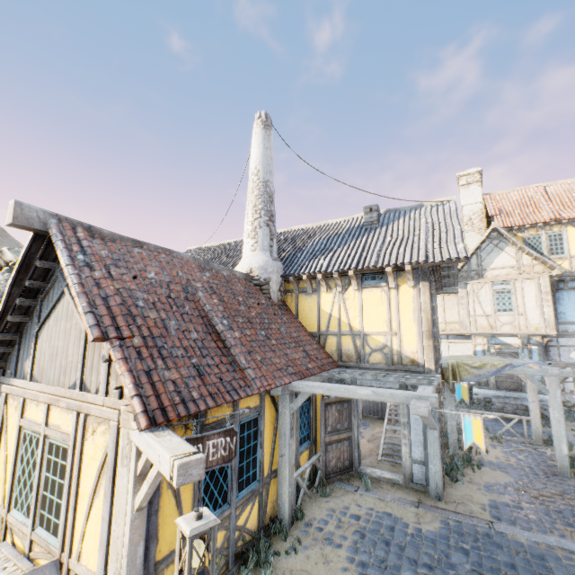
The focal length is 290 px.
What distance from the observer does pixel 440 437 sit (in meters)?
7.98

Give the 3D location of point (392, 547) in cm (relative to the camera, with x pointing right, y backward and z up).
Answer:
(198, -543, -491)

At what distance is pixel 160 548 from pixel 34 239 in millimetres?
4887

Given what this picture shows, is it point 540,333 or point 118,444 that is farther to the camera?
point 540,333

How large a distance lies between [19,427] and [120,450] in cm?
275

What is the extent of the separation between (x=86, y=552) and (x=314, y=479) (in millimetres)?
5492

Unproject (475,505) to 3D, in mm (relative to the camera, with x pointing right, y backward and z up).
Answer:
(4442, -6785, -5142)

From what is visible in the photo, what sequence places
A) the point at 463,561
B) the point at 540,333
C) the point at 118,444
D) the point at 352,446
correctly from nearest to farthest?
the point at 118,444 → the point at 463,561 → the point at 352,446 → the point at 540,333

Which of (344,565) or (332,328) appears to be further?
(332,328)

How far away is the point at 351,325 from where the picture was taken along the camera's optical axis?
8.86 meters

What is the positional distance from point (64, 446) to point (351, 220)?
11.1m

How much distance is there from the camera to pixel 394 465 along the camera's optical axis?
8766mm

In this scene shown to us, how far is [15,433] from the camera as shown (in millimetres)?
4934

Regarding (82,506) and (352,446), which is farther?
(352,446)

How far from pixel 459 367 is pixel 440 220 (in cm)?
494

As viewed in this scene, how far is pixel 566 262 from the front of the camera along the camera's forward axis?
14.9 meters

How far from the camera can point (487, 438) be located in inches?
436

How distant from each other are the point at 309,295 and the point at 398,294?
9.26 ft

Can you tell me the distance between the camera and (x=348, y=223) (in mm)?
12094

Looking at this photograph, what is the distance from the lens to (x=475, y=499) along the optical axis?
7.00 m

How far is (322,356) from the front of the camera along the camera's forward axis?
27.8ft

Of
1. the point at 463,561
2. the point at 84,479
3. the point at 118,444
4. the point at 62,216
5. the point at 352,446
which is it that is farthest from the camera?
the point at 352,446

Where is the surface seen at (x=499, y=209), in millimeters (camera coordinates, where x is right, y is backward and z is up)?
(12741, -17312, 4680)
